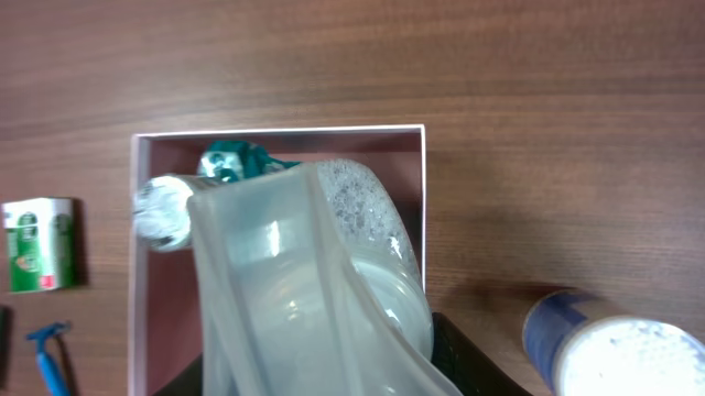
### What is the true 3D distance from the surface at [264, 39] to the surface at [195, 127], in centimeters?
10.3 cm

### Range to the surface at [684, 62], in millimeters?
263 mm

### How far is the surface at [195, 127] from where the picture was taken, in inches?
13.1 in

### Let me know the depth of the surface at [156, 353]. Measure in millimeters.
249 mm

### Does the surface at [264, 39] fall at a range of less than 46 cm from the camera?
Yes

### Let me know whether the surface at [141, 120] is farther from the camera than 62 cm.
No

